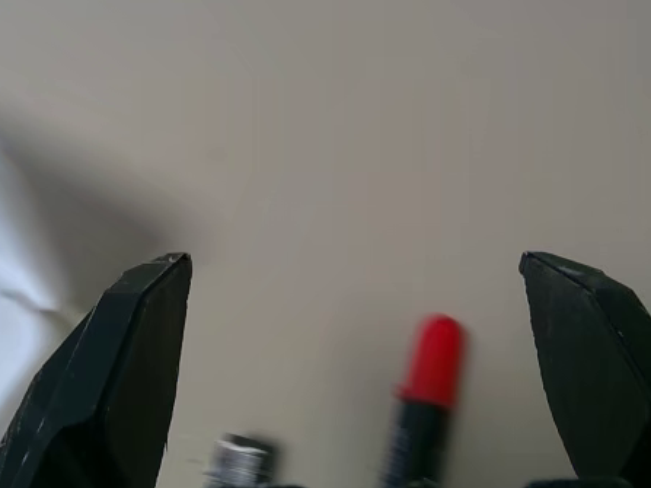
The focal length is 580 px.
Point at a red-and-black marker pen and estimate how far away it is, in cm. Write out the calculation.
Location: (427, 394)
Endpoints: (399, 410), (449, 420)
Apparent span = √((449 − 399)² + (420 − 410)²) = 51 px
Real span ≈ 1.8 cm
Distance from the camera = focal length × real span ÷ apparent span = 580 × 1.8 ÷ 51 = 20.5 cm
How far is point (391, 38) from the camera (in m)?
0.282
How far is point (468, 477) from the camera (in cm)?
19.3
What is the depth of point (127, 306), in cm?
9.4
